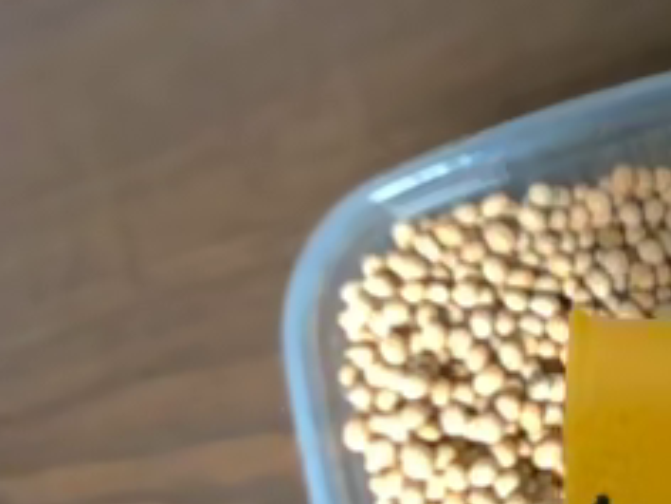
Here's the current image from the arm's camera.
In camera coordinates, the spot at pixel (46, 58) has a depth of 15 in.
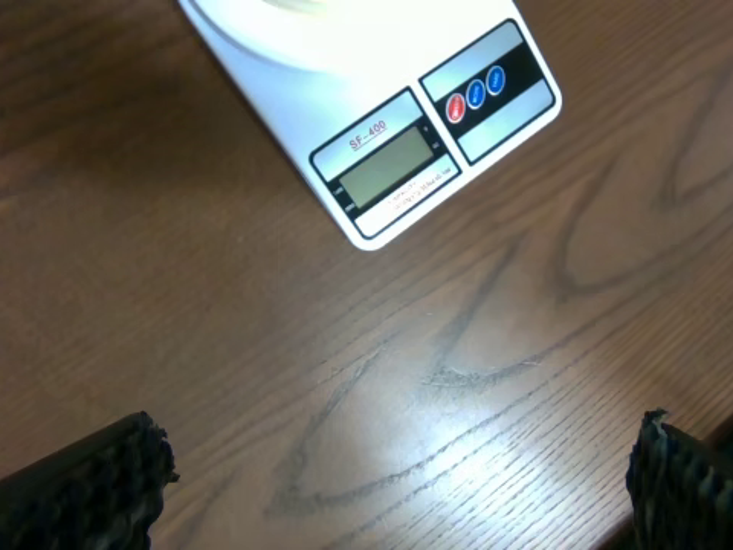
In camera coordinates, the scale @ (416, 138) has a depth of 11 in.
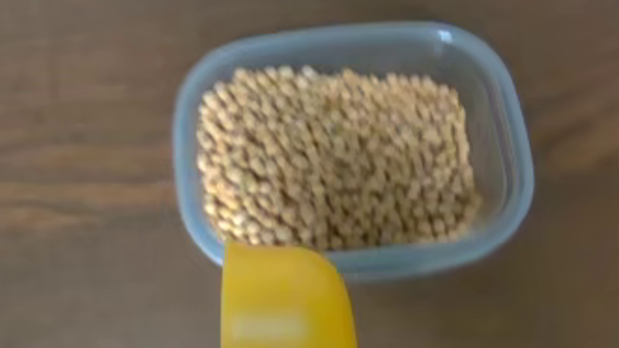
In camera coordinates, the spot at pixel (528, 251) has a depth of 14 in.
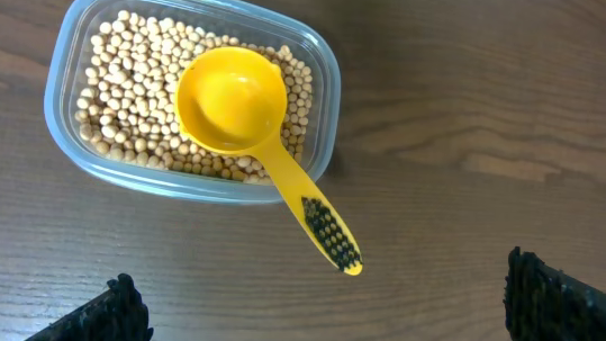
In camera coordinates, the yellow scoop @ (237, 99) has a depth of 9 in.
